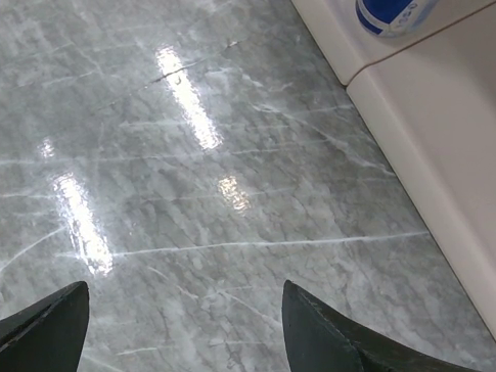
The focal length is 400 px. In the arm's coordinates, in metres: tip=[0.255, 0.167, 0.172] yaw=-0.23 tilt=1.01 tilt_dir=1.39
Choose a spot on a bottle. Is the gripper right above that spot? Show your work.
Bottle: pixel (386, 17)
Spot straight below the gripper: (207, 295)
Offset right in the image ≈ 0.127 m
Offset up in the image ≈ 0.191 m
Image right, in the arm's axes = (cos(yaw), sin(yaw)) = (cos(-0.23), sin(-0.23)) = (0.974, -0.228)
Image up, in the arm's axes = (-sin(yaw), cos(yaw)) = (0.228, 0.974)
Move = offset right × image right + offset up × image up = 0.127 × (0.974, -0.228) + 0.191 × (0.228, 0.974) = (0.167, 0.157) m
Goal = tip + move = (0.255, 0.167) + (0.167, 0.157) = (0.422, 0.324) m
Length of the move = √(0.167² + 0.157²) = 0.229 m
Lined up (within 0.02 m)? 0.229 ≥ 0.02, so no
